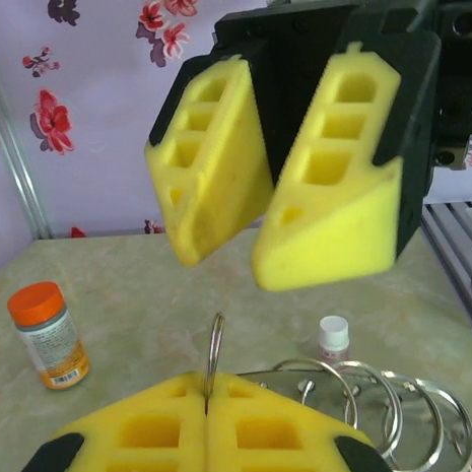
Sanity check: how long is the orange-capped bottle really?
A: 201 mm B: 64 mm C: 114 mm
C: 114 mm
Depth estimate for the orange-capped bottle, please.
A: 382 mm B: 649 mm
A: 382 mm
